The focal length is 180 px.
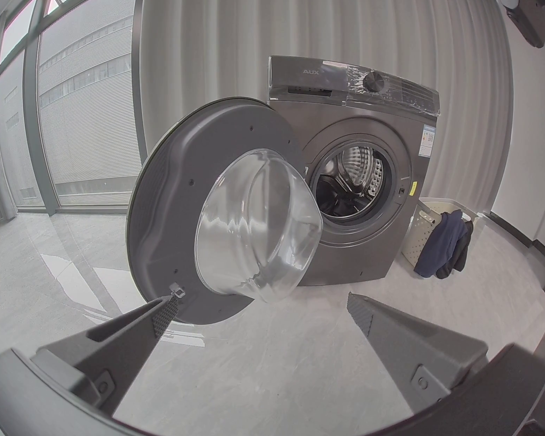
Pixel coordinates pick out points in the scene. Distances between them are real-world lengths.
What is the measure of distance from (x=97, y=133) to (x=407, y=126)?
1.796 m

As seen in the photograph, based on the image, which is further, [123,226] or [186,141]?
[123,226]

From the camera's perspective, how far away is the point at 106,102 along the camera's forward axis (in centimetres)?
78.7

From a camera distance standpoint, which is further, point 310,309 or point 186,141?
point 310,309

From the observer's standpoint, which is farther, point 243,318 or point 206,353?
point 243,318

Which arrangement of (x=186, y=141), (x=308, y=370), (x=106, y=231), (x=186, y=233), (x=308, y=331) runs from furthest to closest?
(x=106, y=231)
(x=308, y=331)
(x=308, y=370)
(x=186, y=233)
(x=186, y=141)

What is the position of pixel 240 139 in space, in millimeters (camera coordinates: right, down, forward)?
(-46, -116, 250)

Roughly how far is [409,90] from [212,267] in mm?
714

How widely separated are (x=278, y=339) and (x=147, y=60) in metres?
1.464

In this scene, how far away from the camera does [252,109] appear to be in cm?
24.8

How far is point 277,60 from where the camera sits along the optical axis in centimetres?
37.4

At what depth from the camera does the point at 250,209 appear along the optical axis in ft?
0.849

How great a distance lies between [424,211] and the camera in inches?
31.29

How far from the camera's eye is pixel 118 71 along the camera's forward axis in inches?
27.39

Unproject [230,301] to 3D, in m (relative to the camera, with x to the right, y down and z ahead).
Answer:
(-0.086, 0.179, 0.361)

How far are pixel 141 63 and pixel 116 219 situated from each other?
3.872 ft

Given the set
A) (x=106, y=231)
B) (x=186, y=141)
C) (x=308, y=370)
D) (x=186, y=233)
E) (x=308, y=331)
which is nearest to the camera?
(x=186, y=141)

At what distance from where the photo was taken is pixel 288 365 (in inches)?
19.76

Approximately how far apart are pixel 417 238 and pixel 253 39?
4.495 ft

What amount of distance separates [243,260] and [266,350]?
0.496 meters

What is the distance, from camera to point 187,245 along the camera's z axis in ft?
0.751

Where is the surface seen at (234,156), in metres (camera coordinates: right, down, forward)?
(-0.054, -0.089, 0.251)

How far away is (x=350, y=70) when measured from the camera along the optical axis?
15.32 inches
